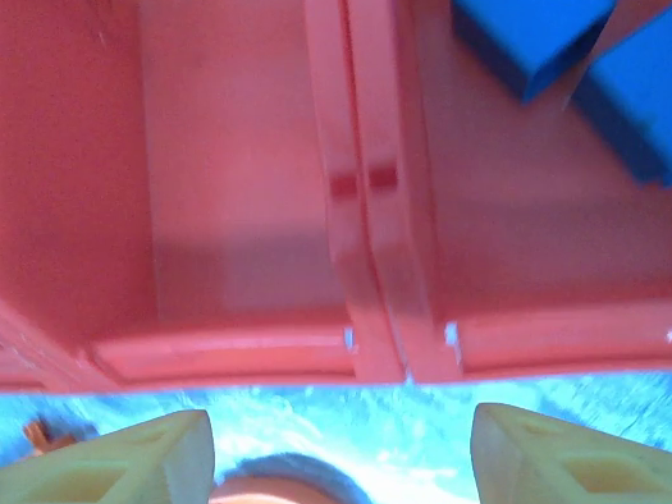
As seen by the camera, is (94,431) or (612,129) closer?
(612,129)

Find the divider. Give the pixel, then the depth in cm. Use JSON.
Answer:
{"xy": [355, 178], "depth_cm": 12.5}

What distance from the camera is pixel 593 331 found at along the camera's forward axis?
0.454ft

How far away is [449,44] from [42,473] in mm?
186

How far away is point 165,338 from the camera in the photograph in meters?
0.17

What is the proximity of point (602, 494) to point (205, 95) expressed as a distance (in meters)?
0.21

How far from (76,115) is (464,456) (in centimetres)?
20.1

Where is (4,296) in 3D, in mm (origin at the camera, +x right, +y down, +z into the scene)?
(-99, 13, 149)

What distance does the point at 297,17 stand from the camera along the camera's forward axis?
0.21 meters

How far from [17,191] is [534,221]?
0.18 meters

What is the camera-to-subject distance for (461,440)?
204 millimetres

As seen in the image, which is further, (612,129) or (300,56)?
(300,56)

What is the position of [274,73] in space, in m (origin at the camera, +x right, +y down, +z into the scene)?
(-0.026, -0.076, 0.211)

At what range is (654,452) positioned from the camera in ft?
0.23

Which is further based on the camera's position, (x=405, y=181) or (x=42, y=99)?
(x=42, y=99)

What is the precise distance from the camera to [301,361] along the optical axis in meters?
0.16

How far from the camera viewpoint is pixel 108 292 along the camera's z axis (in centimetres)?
19.4

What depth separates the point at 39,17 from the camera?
17.0cm
